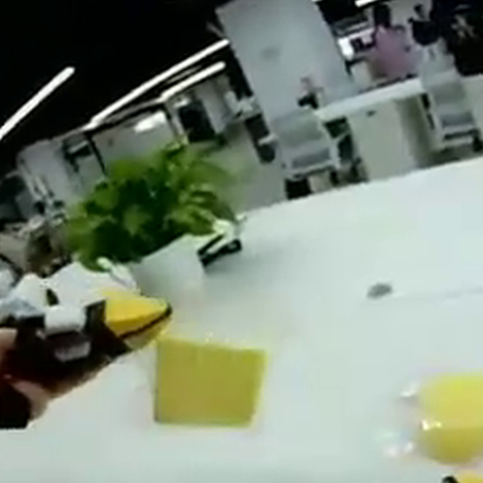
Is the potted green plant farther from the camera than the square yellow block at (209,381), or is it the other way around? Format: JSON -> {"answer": "potted green plant"}
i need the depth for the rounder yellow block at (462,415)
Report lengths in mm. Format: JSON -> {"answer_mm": 309}
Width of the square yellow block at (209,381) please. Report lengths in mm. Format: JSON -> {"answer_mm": 81}
